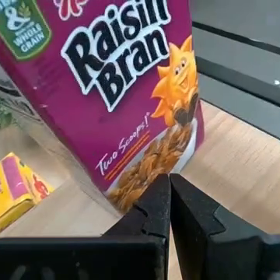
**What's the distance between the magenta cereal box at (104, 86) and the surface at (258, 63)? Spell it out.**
one hundred eighty-four centimetres

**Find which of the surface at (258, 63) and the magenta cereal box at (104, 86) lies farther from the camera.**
the surface at (258, 63)

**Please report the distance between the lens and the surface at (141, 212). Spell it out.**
seven centimetres

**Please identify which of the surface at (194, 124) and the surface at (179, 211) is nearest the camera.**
the surface at (179, 211)

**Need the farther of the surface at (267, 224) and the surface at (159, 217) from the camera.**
the surface at (267, 224)

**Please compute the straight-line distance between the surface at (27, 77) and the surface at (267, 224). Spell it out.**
twelve centimetres

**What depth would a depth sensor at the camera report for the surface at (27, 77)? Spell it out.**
seven centimetres

